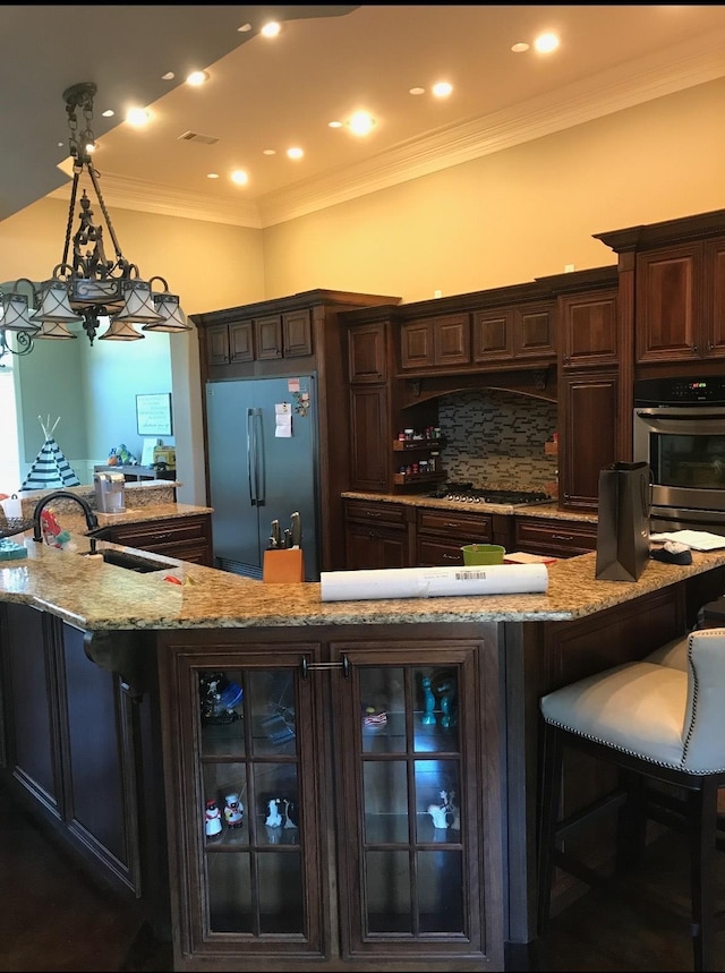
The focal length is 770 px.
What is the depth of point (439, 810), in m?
1.888
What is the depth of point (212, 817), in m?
1.941
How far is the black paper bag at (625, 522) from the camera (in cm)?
210.5
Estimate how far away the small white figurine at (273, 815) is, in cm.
193.2
